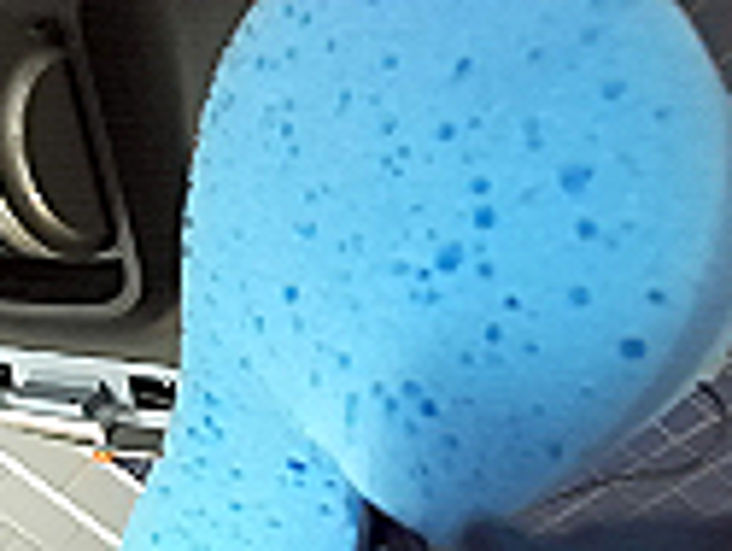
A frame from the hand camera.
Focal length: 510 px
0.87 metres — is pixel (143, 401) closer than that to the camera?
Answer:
Yes.
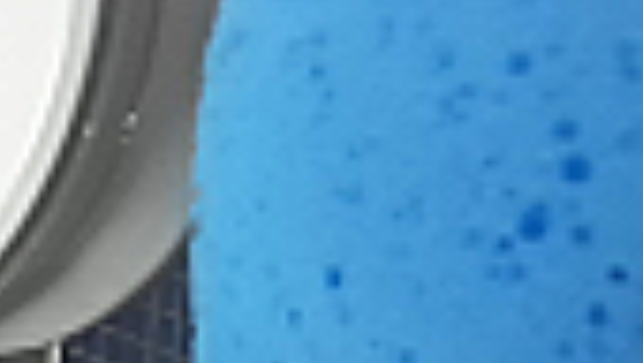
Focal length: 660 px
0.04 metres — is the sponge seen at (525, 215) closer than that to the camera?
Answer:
No.
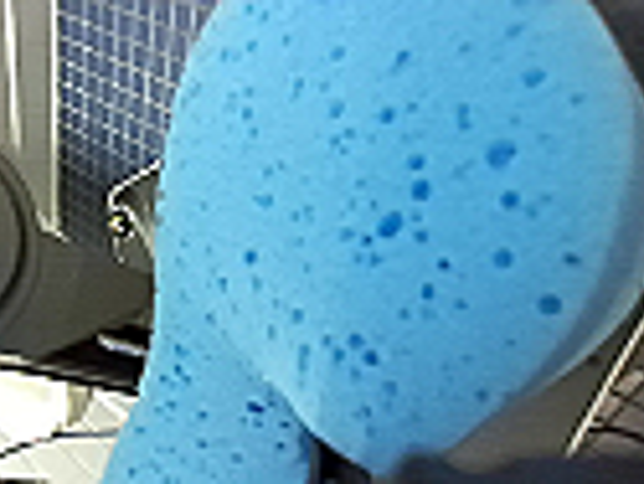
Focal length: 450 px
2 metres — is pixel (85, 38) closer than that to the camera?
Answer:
Yes.
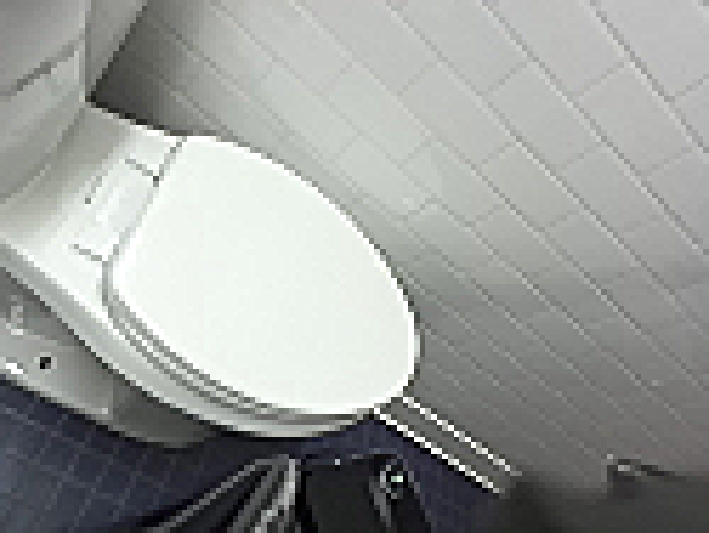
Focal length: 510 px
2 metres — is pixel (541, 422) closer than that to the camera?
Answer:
Yes.
